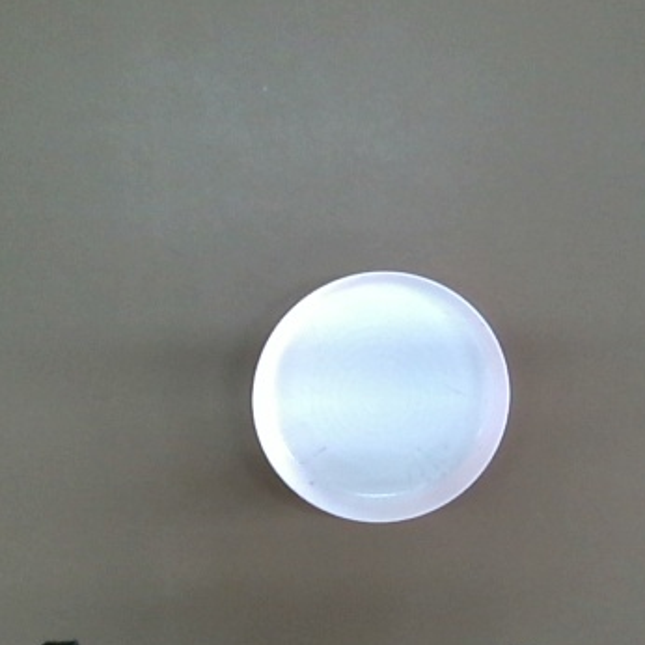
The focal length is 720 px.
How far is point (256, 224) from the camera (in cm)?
50.5
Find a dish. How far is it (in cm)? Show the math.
Location: (383, 394)
Opposite edges: (290, 487), (472, 306)
Apparent size = sqrt((472 - 290)**2 + (487 - 306)**2) = 257 px
Real size ~ 18.6 cm
Distance from the camera = focal length * real size / apparent size = 720 * 18.6 / 257 = 52.1 cm
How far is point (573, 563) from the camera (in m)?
0.576
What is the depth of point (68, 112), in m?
0.482
